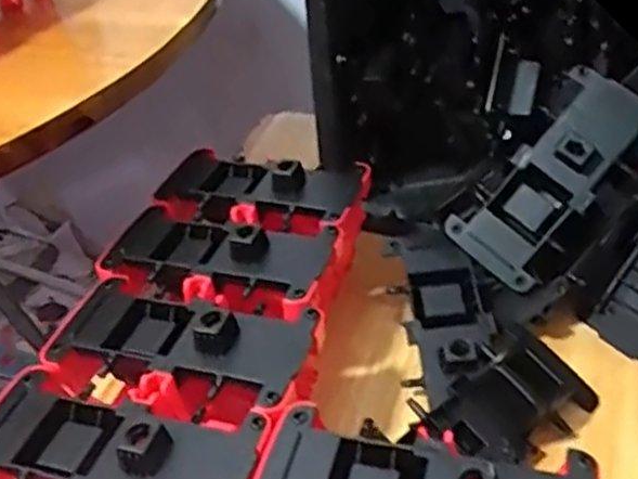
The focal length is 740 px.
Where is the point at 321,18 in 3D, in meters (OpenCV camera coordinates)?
(0.002, -0.165, 0.552)

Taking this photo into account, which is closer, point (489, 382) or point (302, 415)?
point (302, 415)

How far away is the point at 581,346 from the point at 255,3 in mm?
746

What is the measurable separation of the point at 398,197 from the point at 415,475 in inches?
13.96

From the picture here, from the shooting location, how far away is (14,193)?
1.403 metres

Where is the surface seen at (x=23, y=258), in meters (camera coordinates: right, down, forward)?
(-0.618, 0.040, 1.530)

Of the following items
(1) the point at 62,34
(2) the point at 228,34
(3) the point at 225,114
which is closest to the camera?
(1) the point at 62,34

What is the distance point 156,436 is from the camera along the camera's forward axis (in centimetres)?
35.4

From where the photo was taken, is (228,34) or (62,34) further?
(228,34)

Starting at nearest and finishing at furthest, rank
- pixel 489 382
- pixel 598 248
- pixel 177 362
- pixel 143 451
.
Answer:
pixel 143 451, pixel 177 362, pixel 489 382, pixel 598 248

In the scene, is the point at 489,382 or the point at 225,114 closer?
the point at 489,382

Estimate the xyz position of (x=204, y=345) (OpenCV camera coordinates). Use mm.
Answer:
(-64, 59, 409)

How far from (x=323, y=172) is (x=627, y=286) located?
23.2 cm

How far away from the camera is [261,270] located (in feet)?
1.560

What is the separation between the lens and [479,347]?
0.474 m

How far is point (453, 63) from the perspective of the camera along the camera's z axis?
62.0 centimetres

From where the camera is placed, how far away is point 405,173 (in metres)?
0.667

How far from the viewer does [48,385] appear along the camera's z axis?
0.414 metres

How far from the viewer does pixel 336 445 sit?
1.175ft

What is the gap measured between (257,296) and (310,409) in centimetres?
9.9

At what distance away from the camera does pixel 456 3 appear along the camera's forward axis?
0.600 meters

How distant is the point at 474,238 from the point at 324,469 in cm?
23.2

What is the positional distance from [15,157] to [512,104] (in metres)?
0.373
